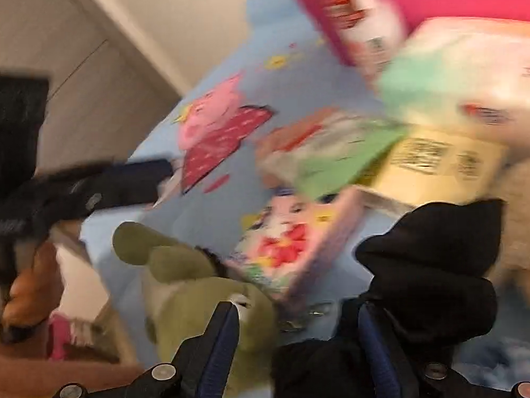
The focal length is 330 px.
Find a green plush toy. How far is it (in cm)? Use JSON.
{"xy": [184, 287], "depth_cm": 15.9}
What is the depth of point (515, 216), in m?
0.11
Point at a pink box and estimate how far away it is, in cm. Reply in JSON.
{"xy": [290, 249], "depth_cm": 17.3}
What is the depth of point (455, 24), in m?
0.16
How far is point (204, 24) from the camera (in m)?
0.82
